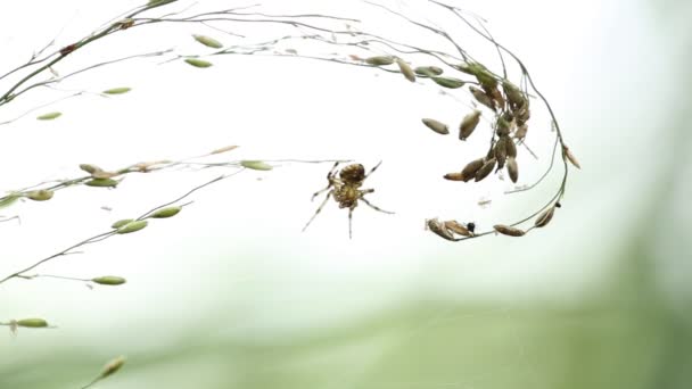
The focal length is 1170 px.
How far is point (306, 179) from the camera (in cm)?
13.5
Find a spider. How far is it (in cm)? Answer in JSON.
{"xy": [346, 190], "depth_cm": 11.5}
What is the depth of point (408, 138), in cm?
13.8
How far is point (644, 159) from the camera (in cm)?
15.1
